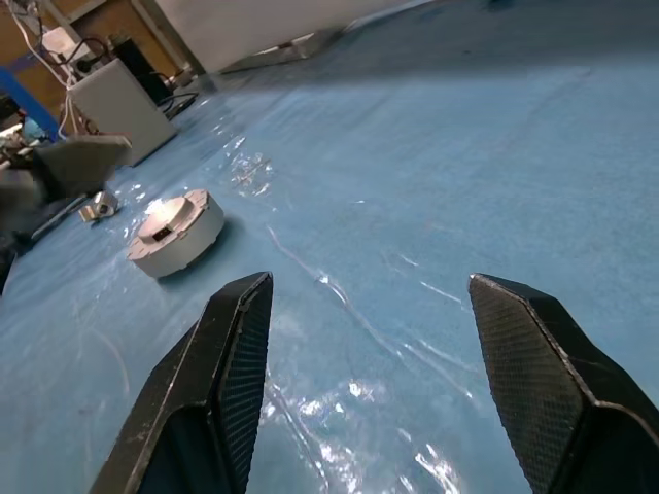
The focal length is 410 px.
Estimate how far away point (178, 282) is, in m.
0.328
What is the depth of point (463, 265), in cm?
19.2
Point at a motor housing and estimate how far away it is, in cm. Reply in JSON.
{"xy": [174, 232], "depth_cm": 32.6}
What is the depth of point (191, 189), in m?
0.493
